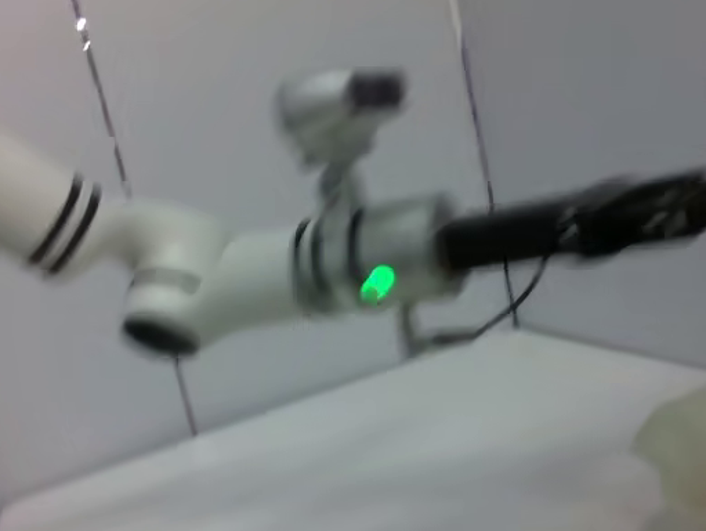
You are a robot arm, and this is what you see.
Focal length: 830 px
how far away is the surface at 201,58 from the camera in this shot
Answer: Approximately 83.4 cm
Tell me the distance from the viewpoint to the surface at 362,436.
Answer: Approximately 75.5 cm
Distance of the surface at 325,389 relative to the surface at 265,133?
Answer: Approximately 28.3 cm
Compute the depth difference, the surface at 265,133 minus the surface at 202,483.
Answer: Approximately 13.3 cm
Estimate how far the surface at 155,397 lies from the surface at 362,436 in the physical scene.
Answer: Approximately 23.3 cm
How far into the scene is the surface at 155,397, counting from the camera?
Answer: Approximately 85.3 cm
